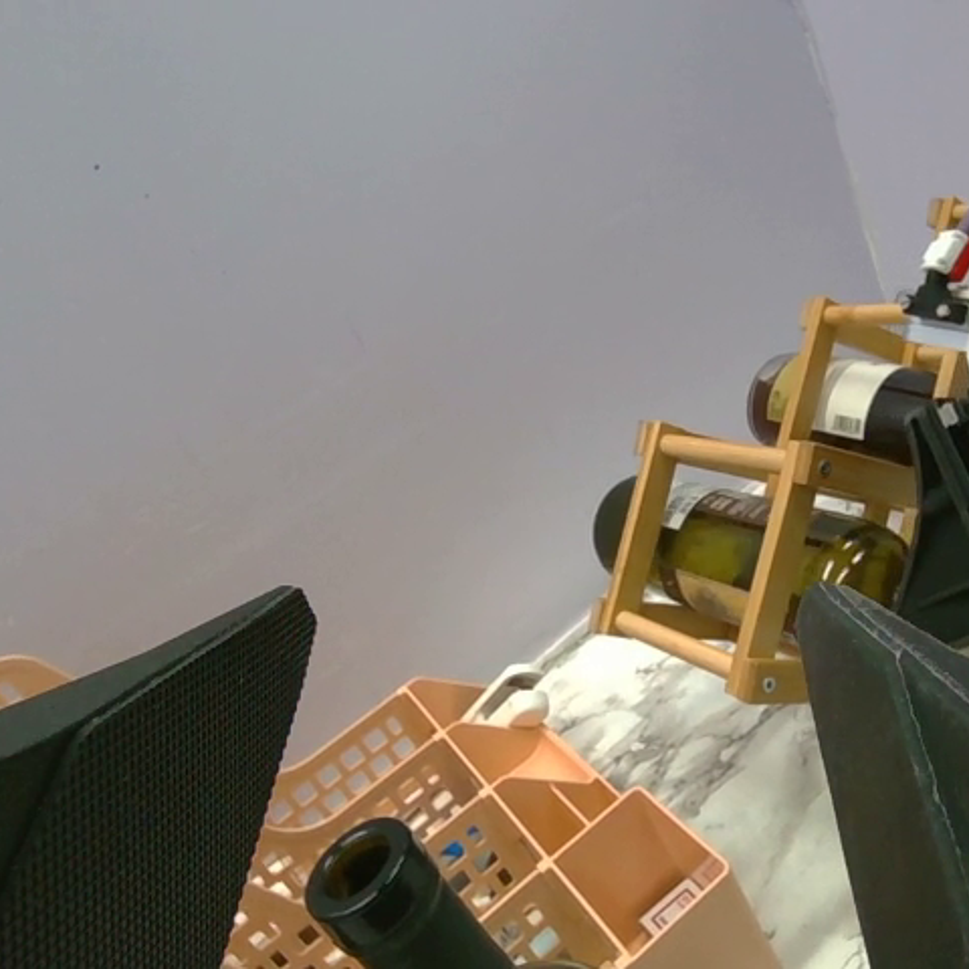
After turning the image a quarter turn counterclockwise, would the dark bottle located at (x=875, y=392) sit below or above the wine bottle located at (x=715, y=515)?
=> Above.
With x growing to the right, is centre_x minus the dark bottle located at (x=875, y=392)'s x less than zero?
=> Yes.
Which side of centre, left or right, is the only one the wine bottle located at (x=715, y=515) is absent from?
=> Left.
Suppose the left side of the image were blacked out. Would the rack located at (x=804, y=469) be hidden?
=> No.
